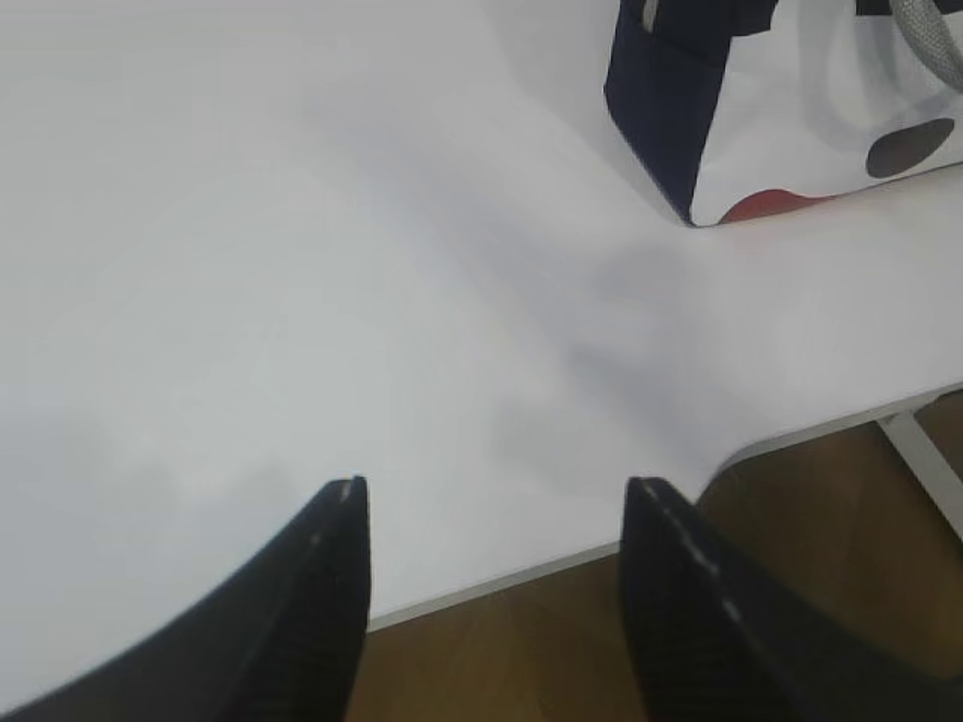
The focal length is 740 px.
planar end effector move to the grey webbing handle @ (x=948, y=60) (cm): right by 20.3; up by 6.9
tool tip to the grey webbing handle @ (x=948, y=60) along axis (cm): 25.2
